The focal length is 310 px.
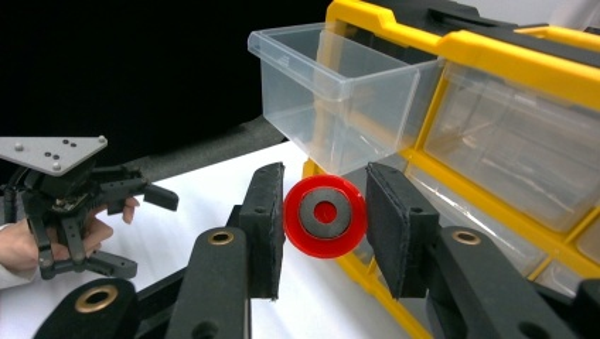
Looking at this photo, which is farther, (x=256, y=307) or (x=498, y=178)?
(x=256, y=307)

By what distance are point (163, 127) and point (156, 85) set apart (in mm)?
224

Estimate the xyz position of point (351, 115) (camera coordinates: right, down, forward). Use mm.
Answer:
(35, -36, 207)

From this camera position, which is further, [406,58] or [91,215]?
[91,215]

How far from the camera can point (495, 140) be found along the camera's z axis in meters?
0.218

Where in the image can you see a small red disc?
(324, 215)

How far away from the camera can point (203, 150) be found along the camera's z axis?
5.649 ft

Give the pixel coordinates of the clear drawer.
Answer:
(340, 99)

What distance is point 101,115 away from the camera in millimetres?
1302

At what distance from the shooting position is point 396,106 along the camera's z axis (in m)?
0.228

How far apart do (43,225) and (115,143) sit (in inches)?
51.31

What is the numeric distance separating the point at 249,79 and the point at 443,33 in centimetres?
146.0

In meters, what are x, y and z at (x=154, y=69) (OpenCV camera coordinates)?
(-0.623, -0.429, 1.320)

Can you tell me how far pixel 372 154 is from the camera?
250mm

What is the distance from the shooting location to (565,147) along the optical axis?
7.30 inches

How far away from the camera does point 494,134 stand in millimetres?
217

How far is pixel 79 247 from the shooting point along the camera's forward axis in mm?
274

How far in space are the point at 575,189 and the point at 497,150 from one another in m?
0.049

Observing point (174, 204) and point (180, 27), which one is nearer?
point (174, 204)
